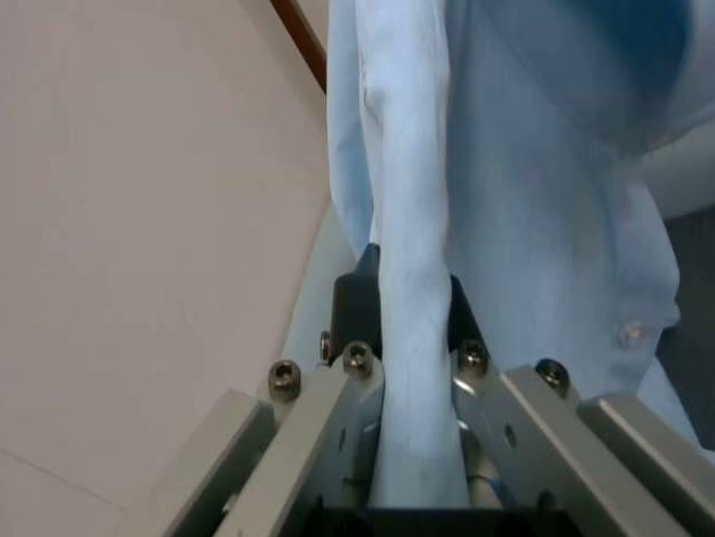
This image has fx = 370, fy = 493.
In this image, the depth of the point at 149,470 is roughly 44.1 centimetres.
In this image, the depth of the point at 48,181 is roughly 42.7 centimetres.
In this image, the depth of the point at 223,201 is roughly 61.0 centimetres.
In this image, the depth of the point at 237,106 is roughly 67.7 centimetres.
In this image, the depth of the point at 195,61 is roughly 62.6 centimetres.
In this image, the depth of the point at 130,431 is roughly 43.7 centimetres.
